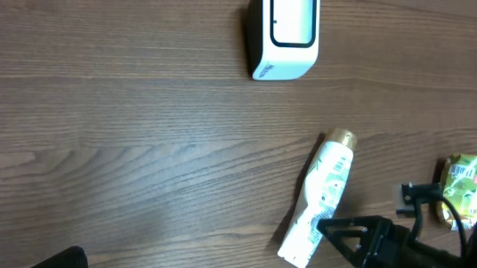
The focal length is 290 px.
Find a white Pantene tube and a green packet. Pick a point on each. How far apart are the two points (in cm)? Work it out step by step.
White Pantene tube: pixel (328, 170), depth ~ 41.8 cm
Green packet: pixel (461, 170), depth ~ 51.3 cm
Offset across the image ~ 27.1 cm
Depth offset = 51.3 - 41.8 = 9.5 cm
Total distance = sqrt(offset across the image**2 + depth offset**2) = sqrt(27.1**2 + 9.5**2) = 28.7 cm
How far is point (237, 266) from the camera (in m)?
0.390
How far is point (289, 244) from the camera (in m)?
0.392
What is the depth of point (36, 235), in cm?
31.3
